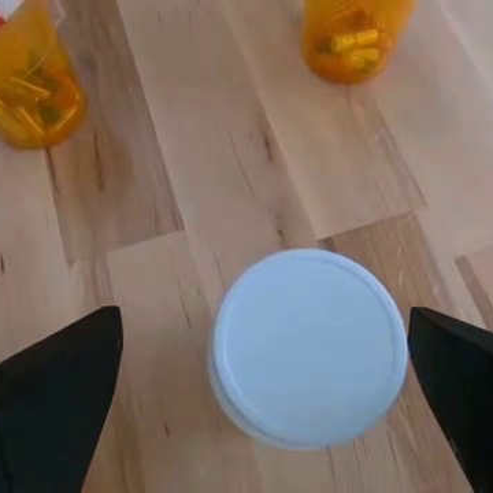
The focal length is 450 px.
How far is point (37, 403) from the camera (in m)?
0.068
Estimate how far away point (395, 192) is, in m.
0.166
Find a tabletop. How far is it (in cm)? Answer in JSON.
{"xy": [196, 152], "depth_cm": 17.2}
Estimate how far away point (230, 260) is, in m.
0.158
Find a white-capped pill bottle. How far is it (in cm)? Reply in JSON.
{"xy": [311, 347], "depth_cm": 7.9}
